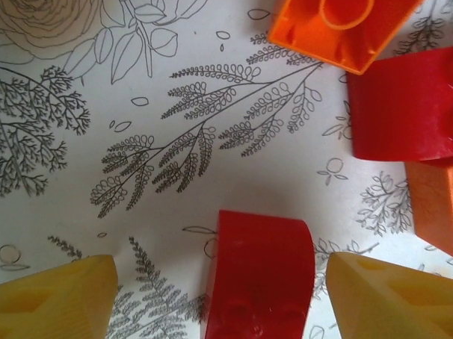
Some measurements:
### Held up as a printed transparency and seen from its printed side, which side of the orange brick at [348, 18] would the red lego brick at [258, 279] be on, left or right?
left

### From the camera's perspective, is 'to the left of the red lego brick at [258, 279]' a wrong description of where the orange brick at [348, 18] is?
yes

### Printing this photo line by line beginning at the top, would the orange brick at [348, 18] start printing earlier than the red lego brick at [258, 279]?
yes

